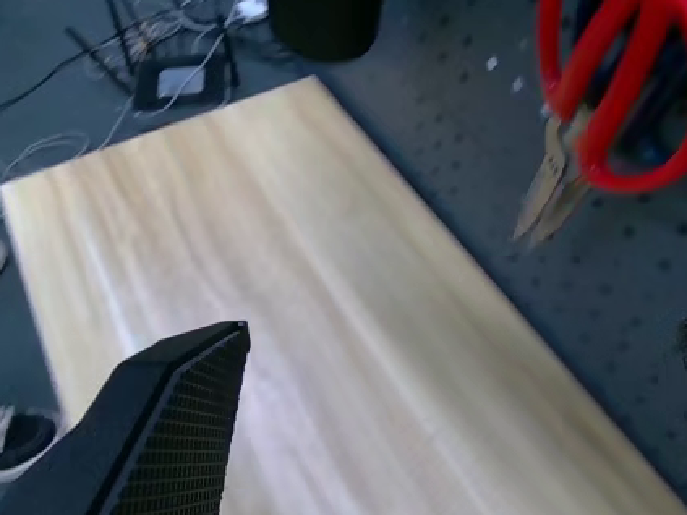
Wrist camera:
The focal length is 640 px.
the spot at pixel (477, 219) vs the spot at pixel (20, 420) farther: the spot at pixel (20, 420)
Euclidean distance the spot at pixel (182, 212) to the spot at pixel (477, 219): 23.5 cm
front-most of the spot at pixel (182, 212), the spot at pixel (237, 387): the spot at pixel (237, 387)
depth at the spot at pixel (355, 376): 41.1 cm
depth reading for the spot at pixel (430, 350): 41.8 cm
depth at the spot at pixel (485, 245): 44.6 cm
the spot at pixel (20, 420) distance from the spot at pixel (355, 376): 95.4 cm
